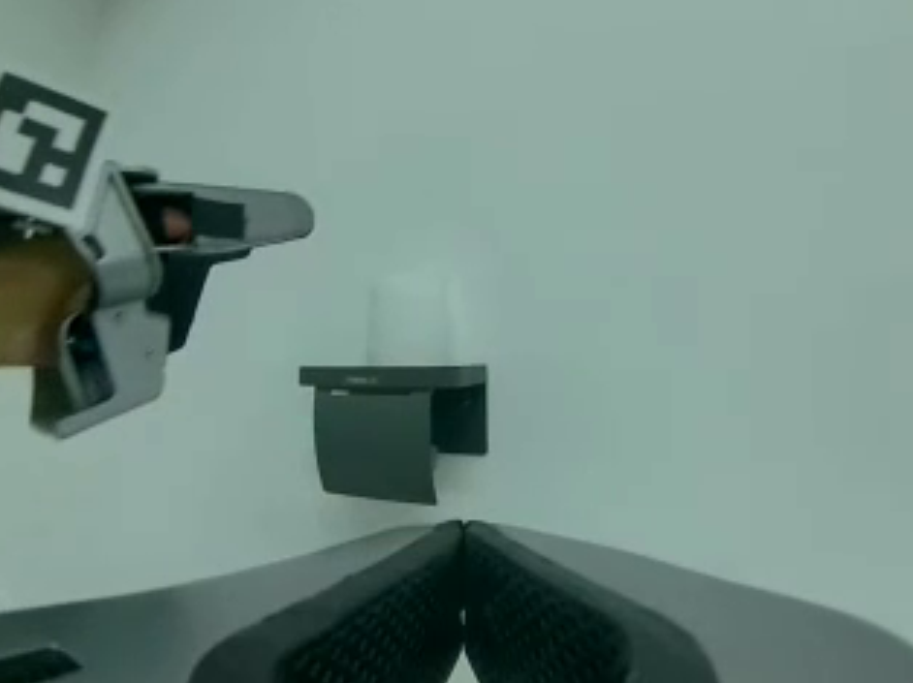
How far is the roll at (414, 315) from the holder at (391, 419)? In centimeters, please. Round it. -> 11 cm
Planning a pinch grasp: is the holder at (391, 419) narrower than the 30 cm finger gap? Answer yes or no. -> yes
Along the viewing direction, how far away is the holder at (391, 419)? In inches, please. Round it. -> 15 in
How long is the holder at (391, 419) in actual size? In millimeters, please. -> 174 mm
